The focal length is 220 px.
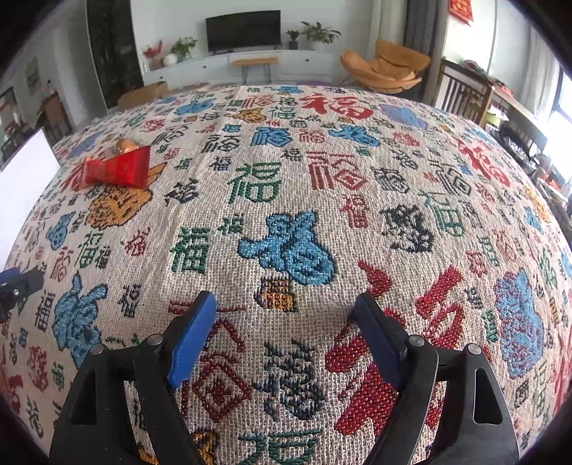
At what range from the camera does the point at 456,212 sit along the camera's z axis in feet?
0.509

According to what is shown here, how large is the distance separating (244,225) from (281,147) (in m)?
0.103

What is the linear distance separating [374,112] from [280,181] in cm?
23.5

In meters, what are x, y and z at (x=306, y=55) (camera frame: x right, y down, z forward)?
(0.258, -1.937, 1.761)

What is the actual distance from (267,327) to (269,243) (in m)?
0.053

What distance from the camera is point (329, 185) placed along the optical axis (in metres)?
0.170

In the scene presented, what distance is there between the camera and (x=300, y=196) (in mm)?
162

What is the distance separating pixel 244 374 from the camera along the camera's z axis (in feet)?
0.297

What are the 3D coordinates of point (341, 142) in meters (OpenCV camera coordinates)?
(0.063, -0.100, 0.214)

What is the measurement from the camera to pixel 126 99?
67.37 inches

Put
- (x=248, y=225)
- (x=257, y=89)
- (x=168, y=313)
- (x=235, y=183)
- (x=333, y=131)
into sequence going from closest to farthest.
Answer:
1. (x=168, y=313)
2. (x=248, y=225)
3. (x=235, y=183)
4. (x=333, y=131)
5. (x=257, y=89)

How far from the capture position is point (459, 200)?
0.165 meters

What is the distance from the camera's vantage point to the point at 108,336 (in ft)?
0.312

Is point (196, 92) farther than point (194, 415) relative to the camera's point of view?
Yes

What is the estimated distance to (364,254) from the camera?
13.2 cm

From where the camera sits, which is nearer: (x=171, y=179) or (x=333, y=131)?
(x=171, y=179)

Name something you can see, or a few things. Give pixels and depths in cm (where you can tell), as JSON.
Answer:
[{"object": "white box", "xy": [25, 168]}, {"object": "brown snack", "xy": [127, 146], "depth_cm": 20.6}]

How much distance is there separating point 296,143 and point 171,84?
2.783m
